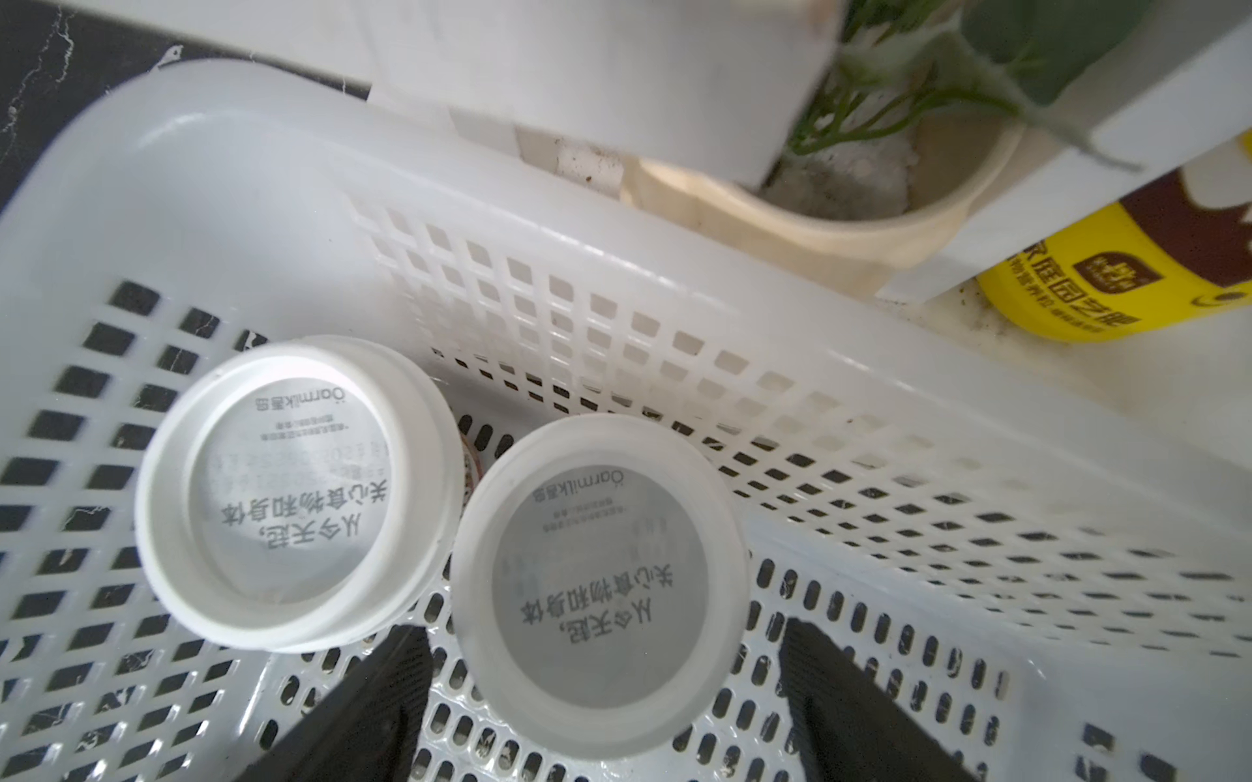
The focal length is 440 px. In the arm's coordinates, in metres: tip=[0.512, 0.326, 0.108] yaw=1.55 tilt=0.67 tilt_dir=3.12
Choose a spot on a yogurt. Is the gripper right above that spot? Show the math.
Yogurt: at (601, 542)
Going straight down, the gripper lands at: (609, 637)
Offset right in the image ≈ -0.002 m
Offset up in the image ≈ 0.019 m
Image right, in the arm's axes = (cos(yaw), sin(yaw)) = (cos(1.55), sin(1.55)) = (0.021, 1.000)
Image up, in the arm's axes = (-sin(yaw), cos(yaw)) = (-1.000, 0.021)
Move = offset right · image right + offset up · image up = -0.002 · (0.021, 1.000) + 0.019 · (-1.000, 0.021) = (-0.019, -0.002) m
New position = tip + move = (0.512, 0.326) + (-0.019, -0.002) = (0.493, 0.324) m
Distance to move = √((-0.019)² + (-0.002)²) = 0.019 m
Lined up (within 0.02 m)? 0.019 < 0.02, so yes
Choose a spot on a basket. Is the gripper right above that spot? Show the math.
Basket: at (304, 154)
Going straight down, the gripper lands at: (609, 637)
Offset right in the image ≈ -0.068 m
Offset up in the image ≈ 0.098 m
Image right, in the arm's axes = (cos(yaw), sin(yaw)) = (cos(1.55), sin(1.55)) = (0.021, 1.000)
Image up, in the arm's axes = (-sin(yaw), cos(yaw)) = (-1.000, 0.021)
Move = offset right · image right + offset up · image up = -0.068 · (0.021, 1.000) + 0.098 · (-1.000, 0.021) = (-0.099, -0.066) m
New position = tip + move = (0.512, 0.326) + (-0.099, -0.066) = (0.413, 0.260) m
Distance to move = √((-0.099)² + (-0.066)²) = 0.119 m
Lined up (within 0.02 m)? 0.119 ≥ 0.02, so no
